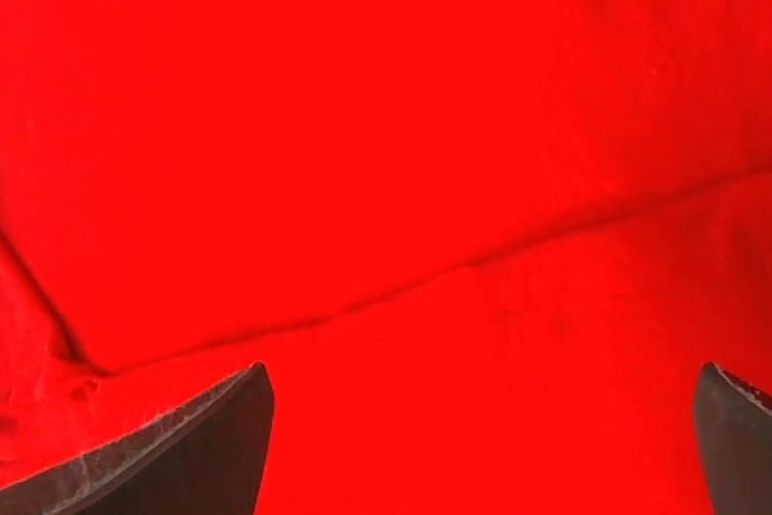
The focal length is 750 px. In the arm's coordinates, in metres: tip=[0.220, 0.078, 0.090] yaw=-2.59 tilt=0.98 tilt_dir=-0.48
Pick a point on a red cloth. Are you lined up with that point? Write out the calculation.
Red cloth: pixel (410, 115)
Spot straight below the gripper: (647, 343)
Gap right in the picture ~ -0.085 m
Gap up in the picture ~ 0.071 m
Picture right, in the arm's axes = (cos(yaw), sin(yaw)) = (cos(-2.59), sin(-2.59)) = (-0.852, -0.524)
Picture up, in the arm's axes = (-sin(yaw), cos(yaw)) = (0.524, -0.852)
Move = gap right * picture right + gap up * picture up = -0.085 * (-0.852, -0.524) + 0.071 * (0.524, -0.852) = (0.110, -0.016) m
Goal = tip + move = (0.220, 0.078) + (0.110, -0.016) = (0.330, 0.062) m
Distance to move = sqrt(0.110**2 + (-0.016)**2) = 0.111 m
Lined up (within 0.02 m)? 0.111 >= 0.02, so no
